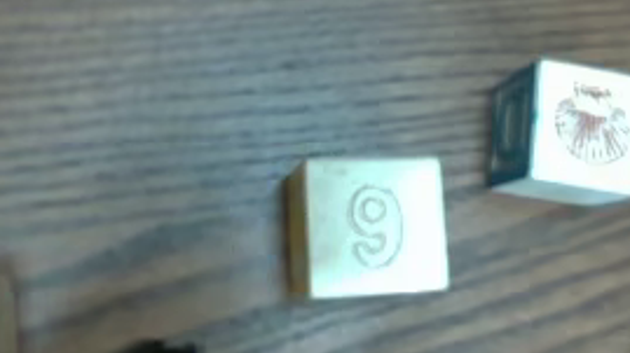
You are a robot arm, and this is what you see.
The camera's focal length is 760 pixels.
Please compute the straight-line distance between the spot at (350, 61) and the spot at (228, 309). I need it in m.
0.071m.

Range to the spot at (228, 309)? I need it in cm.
18.9cm.

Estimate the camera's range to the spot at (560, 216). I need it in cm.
20.4cm.

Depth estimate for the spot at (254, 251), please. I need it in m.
0.192m.

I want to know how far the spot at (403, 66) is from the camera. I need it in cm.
20.4cm.

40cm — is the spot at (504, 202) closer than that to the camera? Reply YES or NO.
YES.

